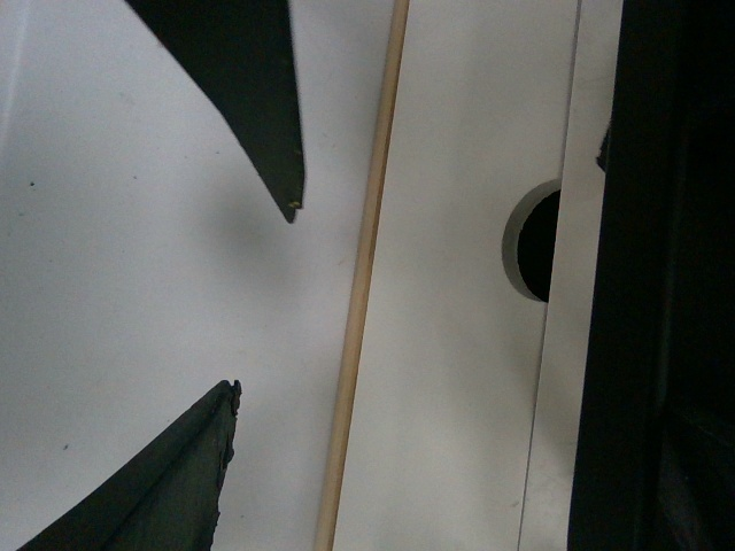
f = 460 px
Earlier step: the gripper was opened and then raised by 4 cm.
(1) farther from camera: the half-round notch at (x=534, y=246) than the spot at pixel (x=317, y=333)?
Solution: Nope.
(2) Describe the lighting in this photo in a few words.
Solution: Dim, with deep shadows
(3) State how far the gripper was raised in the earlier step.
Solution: 4 cm
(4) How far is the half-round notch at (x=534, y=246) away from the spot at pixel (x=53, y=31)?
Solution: ~18.7cm.
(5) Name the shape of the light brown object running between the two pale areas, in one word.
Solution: Rod
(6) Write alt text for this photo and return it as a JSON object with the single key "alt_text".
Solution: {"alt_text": "Wrist-camera view of a pale surface with a thin wooden rod, a dark rounded opening in a pale panel, and dark gripper fingers at the left."}
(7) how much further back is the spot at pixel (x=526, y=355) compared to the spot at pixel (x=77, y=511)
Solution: ~7.9cm.
